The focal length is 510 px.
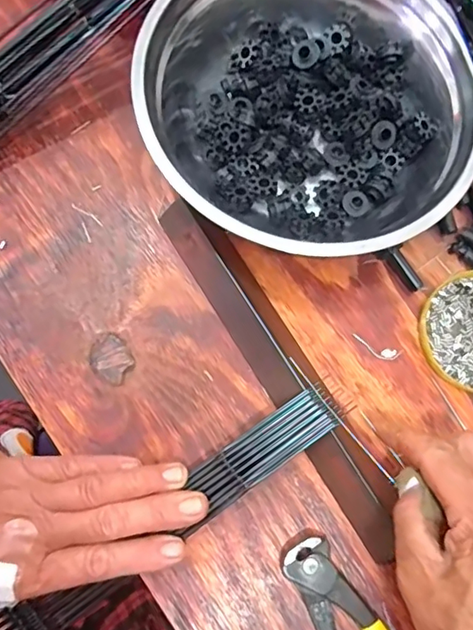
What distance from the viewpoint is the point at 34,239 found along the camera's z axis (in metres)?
0.355

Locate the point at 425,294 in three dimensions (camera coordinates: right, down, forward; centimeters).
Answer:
(13.2, -1.4, 34.7)

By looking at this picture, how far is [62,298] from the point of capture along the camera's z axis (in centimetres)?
34.8

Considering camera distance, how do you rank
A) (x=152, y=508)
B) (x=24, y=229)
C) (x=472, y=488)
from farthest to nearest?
(x=24, y=229) → (x=152, y=508) → (x=472, y=488)

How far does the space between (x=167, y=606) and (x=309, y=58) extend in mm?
362

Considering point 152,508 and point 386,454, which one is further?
point 386,454

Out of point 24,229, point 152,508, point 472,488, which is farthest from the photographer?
point 24,229

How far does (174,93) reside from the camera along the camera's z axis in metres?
0.379

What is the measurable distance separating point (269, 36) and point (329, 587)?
1.238ft

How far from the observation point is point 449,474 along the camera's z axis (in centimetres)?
25.2

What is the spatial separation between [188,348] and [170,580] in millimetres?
142

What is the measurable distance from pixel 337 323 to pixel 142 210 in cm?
15.8

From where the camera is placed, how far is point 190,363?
33.6 centimetres

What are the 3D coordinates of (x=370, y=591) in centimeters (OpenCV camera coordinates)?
(8.3, 17.1, 30.2)

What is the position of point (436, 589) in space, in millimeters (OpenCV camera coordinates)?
(96, 132, 232)

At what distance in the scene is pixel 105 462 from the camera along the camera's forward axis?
312 mm

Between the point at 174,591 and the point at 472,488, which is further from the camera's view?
the point at 174,591

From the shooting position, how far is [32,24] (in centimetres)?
34.0

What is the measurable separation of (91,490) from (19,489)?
0.041 meters

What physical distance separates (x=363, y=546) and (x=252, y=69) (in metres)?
0.334

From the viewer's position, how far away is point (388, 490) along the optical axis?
303 mm

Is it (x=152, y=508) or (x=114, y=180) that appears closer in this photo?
(x=152, y=508)

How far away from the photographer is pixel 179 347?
338mm
